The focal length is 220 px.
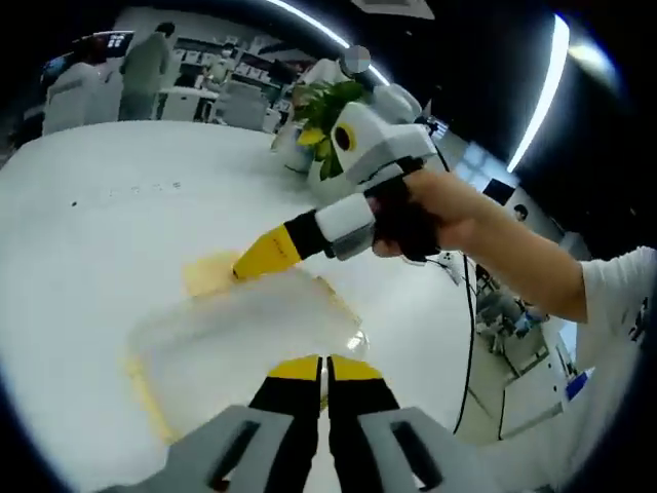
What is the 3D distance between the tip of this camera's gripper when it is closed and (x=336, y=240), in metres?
0.06

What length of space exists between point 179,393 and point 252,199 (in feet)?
1.18

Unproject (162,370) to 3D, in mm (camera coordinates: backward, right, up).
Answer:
(-127, -141, -100)

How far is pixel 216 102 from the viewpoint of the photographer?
69.97 inches

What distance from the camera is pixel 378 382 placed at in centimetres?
8.0

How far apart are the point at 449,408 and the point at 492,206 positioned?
0.29 metres

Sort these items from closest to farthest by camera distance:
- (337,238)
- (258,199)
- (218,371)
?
(337,238), (218,371), (258,199)

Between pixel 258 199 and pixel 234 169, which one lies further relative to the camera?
pixel 234 169

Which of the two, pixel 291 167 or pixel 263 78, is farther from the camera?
pixel 263 78

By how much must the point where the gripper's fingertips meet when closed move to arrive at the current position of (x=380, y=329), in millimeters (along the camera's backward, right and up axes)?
(-177, 83, -60)

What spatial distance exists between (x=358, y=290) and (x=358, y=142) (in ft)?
0.80

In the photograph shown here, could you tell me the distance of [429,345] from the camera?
32.3 cm

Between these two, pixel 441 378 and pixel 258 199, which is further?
pixel 258 199

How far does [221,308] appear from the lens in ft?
0.68

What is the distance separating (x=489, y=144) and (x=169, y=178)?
5327 millimetres

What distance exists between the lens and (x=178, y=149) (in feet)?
1.36

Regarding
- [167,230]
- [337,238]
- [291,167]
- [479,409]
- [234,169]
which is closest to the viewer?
[337,238]

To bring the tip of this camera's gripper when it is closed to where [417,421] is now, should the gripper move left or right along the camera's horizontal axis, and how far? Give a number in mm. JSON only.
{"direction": "right", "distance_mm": 30}

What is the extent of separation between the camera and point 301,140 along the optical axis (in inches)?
16.30

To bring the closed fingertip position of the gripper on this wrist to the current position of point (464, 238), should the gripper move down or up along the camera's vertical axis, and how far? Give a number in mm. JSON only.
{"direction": "up", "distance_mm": 63}

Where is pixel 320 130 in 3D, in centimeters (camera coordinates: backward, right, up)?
(-42.2, -1.2, 27.1)

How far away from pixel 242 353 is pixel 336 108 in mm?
489

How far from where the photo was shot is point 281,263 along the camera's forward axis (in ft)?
0.43

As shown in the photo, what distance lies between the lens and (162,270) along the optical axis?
0.20 metres

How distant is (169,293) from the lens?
0.603 ft

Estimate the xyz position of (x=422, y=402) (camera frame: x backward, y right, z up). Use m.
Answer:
(-0.224, 0.132, -0.202)

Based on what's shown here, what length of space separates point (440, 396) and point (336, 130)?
0.37 meters
